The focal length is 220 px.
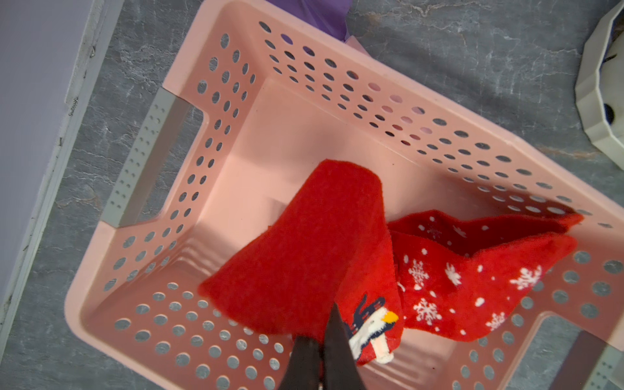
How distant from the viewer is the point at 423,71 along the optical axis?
0.203 m

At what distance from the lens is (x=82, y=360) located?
0.722 feet

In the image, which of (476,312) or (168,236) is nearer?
(476,312)

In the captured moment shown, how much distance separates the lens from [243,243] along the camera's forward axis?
0.207 m

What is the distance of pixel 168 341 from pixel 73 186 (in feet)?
0.592

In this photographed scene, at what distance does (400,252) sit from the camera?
0.172 m

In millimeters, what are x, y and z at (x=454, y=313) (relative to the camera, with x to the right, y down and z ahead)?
(100, 82, 157)

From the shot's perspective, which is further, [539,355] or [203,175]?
[539,355]

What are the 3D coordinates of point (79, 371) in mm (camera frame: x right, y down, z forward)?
(-238, 170, 220)

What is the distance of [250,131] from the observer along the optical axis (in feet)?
0.663

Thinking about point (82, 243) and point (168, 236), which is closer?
point (168, 236)

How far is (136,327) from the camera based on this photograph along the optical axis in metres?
0.145

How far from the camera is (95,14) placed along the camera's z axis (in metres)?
0.240

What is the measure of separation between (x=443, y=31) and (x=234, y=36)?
7.34 inches

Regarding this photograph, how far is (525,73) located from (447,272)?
7.55 inches

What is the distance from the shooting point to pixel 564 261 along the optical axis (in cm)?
16.0

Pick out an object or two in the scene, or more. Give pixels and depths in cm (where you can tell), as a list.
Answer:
- pink basket [287, 134]: 20.2 cm
- snowflake sock [472, 279]: 14.6 cm
- snowman sock [303, 242]

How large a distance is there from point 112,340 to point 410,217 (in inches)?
8.89
